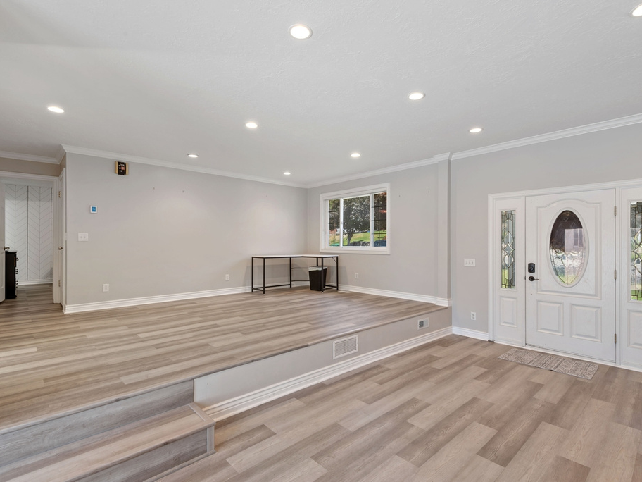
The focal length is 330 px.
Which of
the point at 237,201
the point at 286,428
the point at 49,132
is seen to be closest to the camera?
the point at 286,428

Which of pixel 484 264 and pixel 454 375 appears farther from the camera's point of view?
pixel 484 264

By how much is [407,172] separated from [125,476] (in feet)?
16.9

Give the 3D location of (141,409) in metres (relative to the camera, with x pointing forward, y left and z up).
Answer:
(2.17, 1.19, -1.12)

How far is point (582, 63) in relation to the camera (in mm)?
2415

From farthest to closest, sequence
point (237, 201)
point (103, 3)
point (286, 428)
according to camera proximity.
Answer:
point (237, 201), point (286, 428), point (103, 3)

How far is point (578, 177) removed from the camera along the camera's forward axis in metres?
3.76

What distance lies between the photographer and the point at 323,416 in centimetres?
251

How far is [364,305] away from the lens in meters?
5.06

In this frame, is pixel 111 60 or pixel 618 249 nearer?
pixel 111 60

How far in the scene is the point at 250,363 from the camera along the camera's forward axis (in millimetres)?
2718

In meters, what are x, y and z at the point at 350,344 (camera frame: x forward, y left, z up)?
(3.50, -0.32, -1.11)

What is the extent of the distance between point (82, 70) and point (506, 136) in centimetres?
442

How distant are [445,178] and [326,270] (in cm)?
297

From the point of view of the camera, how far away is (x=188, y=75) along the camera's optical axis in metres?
2.58

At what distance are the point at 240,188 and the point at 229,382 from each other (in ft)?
14.5

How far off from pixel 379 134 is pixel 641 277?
3.15 meters

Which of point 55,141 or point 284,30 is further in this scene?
point 55,141

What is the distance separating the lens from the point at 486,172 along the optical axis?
4.53m

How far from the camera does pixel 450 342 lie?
4.46 m

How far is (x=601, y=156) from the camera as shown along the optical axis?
362 cm

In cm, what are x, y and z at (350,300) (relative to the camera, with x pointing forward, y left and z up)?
(551, -49, -100)

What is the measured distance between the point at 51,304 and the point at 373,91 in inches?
230
